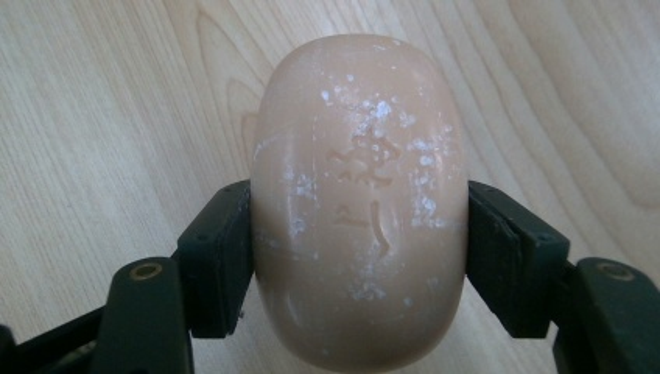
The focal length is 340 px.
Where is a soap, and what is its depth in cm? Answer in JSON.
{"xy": [358, 175], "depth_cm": 7.6}
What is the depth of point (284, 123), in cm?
8.1
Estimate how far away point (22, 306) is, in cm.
13.2
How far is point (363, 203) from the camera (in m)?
0.076
